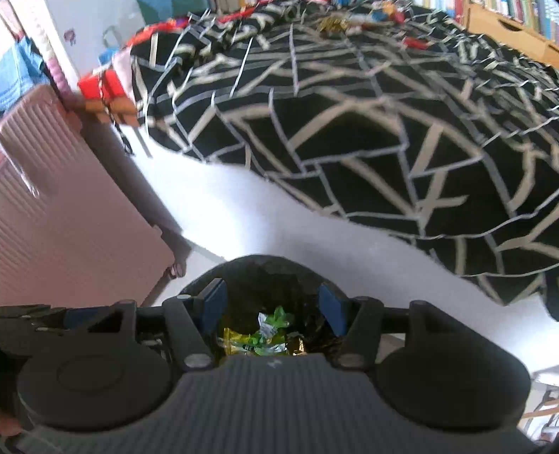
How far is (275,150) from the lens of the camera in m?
0.261

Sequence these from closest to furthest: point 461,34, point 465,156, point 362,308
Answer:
1. point 362,308
2. point 465,156
3. point 461,34

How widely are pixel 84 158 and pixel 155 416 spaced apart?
2.081 ft

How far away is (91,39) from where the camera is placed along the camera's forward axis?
14.61 inches

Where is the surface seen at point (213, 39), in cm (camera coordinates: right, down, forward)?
(-10.8, -30.9, 34.3)

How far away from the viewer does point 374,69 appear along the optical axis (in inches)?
9.70

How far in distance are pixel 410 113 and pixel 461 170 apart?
0.065m

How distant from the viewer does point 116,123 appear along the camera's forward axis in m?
0.415

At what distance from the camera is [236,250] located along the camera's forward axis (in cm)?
71.0

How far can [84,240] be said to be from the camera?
0.533 metres

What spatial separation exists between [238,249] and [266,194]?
0.315m

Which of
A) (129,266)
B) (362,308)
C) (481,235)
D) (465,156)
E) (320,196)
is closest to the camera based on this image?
(362,308)

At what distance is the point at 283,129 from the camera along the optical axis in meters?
0.235

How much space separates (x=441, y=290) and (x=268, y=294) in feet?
1.037

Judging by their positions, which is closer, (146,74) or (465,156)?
(465,156)

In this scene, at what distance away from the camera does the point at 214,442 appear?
0.109 feet

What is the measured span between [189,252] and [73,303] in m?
0.489

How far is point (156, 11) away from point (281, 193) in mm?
555

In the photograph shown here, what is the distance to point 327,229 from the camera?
410mm

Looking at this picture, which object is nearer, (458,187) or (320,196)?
(458,187)

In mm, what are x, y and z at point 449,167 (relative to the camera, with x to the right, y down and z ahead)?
(134, -46, 173)

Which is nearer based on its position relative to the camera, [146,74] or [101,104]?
[146,74]

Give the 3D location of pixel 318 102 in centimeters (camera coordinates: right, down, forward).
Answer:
(3.5, -11.2, 21.8)
